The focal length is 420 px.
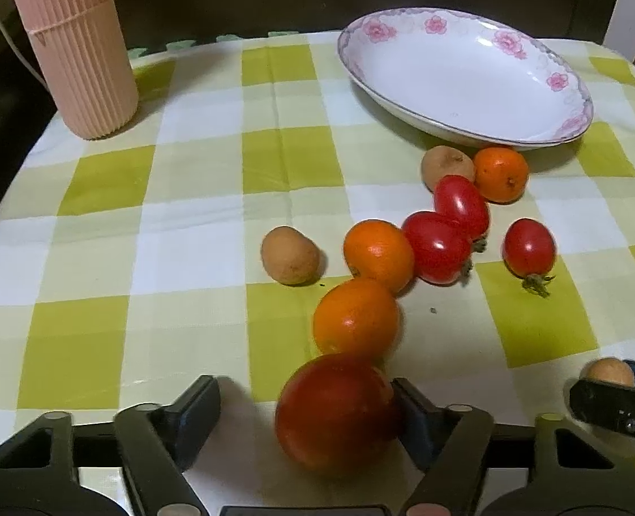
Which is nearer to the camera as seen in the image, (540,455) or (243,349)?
(540,455)

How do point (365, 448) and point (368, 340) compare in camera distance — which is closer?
point (365, 448)

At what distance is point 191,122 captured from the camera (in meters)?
0.270

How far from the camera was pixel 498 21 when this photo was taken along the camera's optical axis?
0.336m

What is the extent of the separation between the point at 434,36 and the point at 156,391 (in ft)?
1.101

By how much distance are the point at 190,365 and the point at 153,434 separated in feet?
0.284

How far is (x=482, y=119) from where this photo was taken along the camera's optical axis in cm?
26.6

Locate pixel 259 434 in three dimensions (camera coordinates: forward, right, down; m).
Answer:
(0.154, -0.023, 0.068)

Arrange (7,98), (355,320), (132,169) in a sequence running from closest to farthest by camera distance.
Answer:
(355,320), (132,169), (7,98)

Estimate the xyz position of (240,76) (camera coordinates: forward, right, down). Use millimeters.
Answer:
(304, -58, -141)

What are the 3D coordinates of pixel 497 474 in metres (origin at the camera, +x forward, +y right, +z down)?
(0.142, 0.073, 0.084)

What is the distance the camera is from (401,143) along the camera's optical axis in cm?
25.9

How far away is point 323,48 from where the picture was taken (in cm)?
32.5

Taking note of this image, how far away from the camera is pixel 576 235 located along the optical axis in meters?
0.217

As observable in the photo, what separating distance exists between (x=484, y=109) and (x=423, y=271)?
0.160m

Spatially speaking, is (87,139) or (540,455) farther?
(87,139)

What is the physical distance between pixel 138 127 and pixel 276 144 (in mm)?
103

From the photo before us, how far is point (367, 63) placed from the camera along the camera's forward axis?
0.937 feet

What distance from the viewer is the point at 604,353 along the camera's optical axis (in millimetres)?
174

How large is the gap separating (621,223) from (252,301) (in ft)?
0.767

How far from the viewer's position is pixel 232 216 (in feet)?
0.723

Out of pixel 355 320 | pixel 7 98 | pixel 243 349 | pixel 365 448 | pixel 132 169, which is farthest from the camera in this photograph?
pixel 7 98

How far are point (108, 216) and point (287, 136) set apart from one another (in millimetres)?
119
